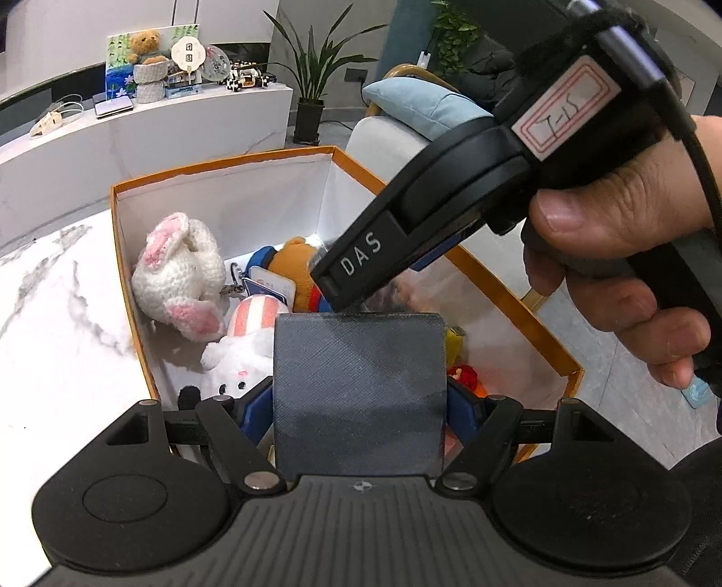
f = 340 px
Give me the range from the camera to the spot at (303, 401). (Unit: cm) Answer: 12.0
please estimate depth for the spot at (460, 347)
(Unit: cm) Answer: 25.0
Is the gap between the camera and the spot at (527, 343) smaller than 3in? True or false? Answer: false
